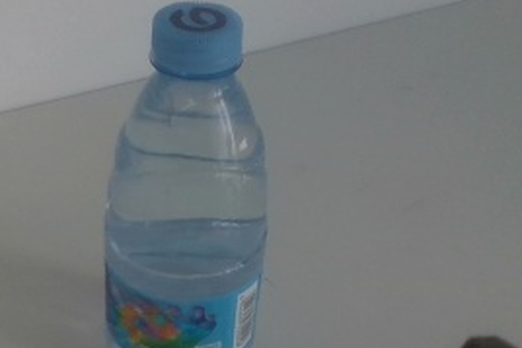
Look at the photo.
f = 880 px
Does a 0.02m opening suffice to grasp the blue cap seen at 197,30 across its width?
no
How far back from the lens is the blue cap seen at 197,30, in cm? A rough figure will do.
approx. 30cm
